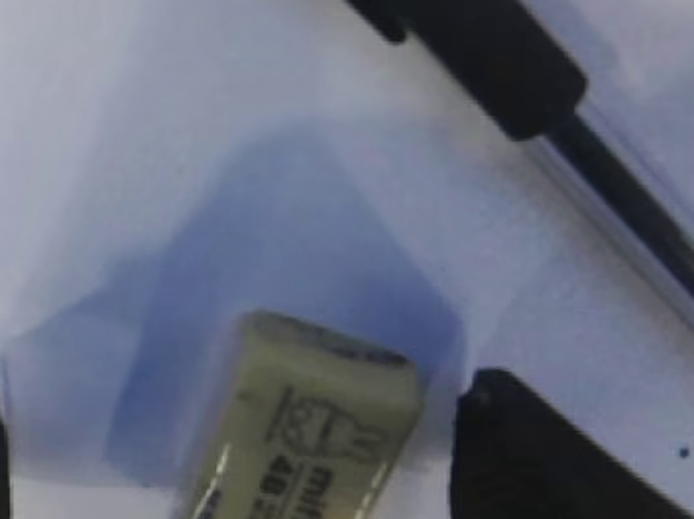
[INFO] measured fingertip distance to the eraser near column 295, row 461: 1.2 centimetres
